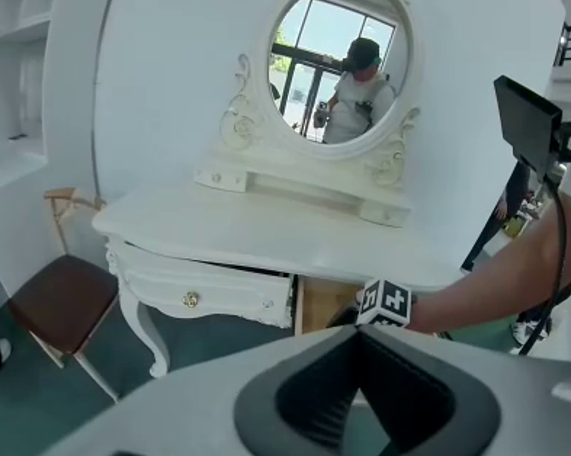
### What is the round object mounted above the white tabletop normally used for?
It is a mirror, used for looking at your reflection.

### the depth at the table at (270, 233)?
59.0 centimetres

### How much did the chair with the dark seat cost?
I can't tell the chair's price from the photo.

### How far from the surface at (358, 180) is the gold knob at (192, 296)?
64.6 centimetres

### The gold knob at (192, 296) is how far from the camera?
50.2 centimetres

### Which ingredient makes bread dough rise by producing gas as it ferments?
Yeast

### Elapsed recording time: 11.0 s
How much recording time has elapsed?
The elapsed recording time is 11.0 seconds.

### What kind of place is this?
An indoor room with furniture

### As seen in the photo, which lies farther from the camera: the surface at (169, 153) or the surface at (143, 214)?
The surface at (169, 153)

